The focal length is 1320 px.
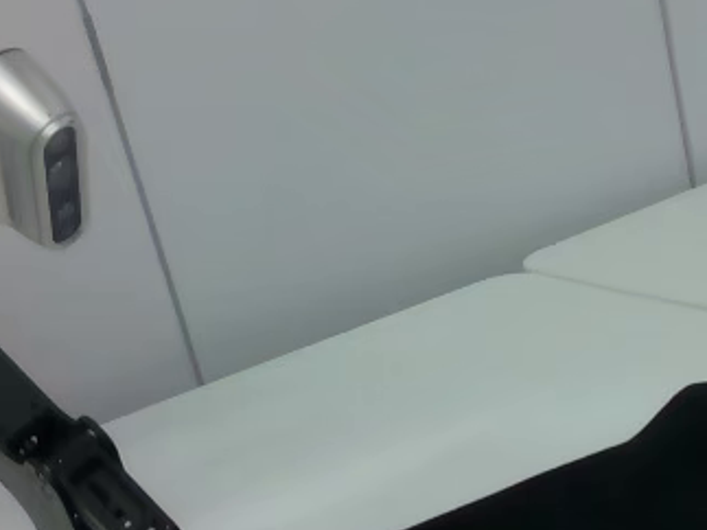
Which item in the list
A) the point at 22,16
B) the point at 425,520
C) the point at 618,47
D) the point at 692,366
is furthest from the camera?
the point at 618,47

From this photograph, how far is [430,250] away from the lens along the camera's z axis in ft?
3.094

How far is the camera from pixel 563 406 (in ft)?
2.124

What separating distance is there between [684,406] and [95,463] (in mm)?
264

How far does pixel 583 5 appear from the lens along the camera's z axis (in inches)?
37.66

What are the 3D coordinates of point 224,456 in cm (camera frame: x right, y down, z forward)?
(-6.9, 10.2, 70.9)

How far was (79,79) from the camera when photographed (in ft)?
2.766

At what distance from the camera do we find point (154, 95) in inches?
33.85

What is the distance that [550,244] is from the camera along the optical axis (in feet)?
3.198

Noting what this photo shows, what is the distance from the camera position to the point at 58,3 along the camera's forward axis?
2.729ft

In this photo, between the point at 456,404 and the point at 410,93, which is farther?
the point at 410,93

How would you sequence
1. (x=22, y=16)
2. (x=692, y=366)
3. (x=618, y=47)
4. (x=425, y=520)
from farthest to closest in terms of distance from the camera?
(x=618, y=47), (x=22, y=16), (x=692, y=366), (x=425, y=520)

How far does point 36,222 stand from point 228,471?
0.565 ft

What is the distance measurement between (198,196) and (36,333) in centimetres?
13.5

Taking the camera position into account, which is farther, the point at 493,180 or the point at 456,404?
the point at 493,180

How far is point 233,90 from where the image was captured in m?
0.877

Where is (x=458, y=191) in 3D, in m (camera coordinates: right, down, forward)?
(0.075, -0.052, 0.944)

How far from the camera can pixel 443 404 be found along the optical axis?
69.3cm

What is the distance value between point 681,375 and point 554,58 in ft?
1.222

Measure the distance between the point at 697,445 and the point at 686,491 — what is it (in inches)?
1.66

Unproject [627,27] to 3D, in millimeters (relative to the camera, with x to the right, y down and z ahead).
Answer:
(201, -174, 973)

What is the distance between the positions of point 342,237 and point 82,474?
1.449 feet
